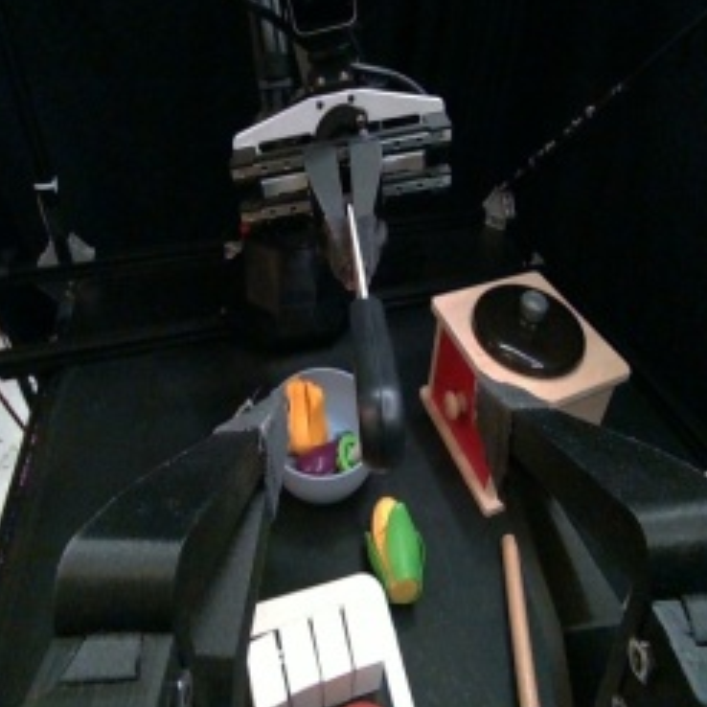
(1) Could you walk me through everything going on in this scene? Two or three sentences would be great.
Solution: Black gripper fingers reach in over a dark work surface, while another robot arm across from them holds a black-handled utensil with a metal shaft. On the surface are a grey bowl of colourful toy vegetables, a toy ear of corn, a white slotted object and a wooden stick. To the right stands a wooden box with a red front and a dark round lid with a knob on top.
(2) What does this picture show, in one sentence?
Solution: It shows a robot workspace with a dark surface, where a robot arm holds a black-handled utensil near a bowl of toy vegetables, a toy corn cob and a wooden box.
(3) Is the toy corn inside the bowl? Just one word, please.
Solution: No
(4) What is the distance between the camera and the spot at pixel (501, 148)?
Solution: The picture puts the spot at pixel (501, 148) at a depth of 0.827 m.
